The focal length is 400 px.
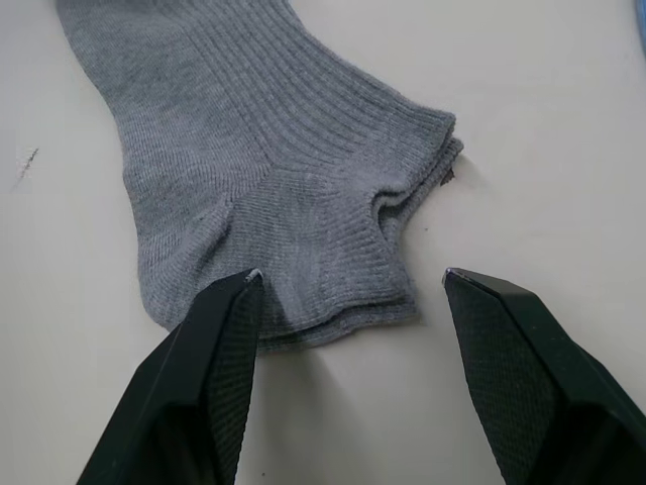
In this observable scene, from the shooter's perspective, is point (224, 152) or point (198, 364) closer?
point (198, 364)

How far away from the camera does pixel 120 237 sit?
11.8 cm

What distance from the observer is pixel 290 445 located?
0.315ft

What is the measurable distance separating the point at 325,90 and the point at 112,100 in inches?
3.33

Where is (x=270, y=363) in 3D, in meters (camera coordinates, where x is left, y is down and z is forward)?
(0.013, 0.031, 0.102)

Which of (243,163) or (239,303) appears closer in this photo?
(239,303)

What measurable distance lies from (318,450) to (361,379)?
0.064 ft

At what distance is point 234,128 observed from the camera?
0.425ft

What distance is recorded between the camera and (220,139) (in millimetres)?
129

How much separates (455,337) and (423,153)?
0.166ft

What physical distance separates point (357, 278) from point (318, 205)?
0.95 inches

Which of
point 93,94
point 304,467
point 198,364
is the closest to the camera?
point 198,364

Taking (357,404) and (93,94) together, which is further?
(93,94)

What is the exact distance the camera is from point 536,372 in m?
0.062

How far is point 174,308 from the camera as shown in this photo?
107 millimetres

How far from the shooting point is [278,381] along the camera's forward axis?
10.0 cm

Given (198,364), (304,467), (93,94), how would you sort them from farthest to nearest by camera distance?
1. (93,94)
2. (304,467)
3. (198,364)

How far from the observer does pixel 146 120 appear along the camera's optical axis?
0.140 metres

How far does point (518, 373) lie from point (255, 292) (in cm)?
5.7

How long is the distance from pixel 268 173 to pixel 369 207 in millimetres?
35

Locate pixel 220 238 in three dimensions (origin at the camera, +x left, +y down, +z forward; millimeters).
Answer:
(29, -1, 113)

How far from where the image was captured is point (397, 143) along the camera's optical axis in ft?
0.373

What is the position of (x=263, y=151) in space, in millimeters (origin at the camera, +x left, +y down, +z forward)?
(18, -29, 123)
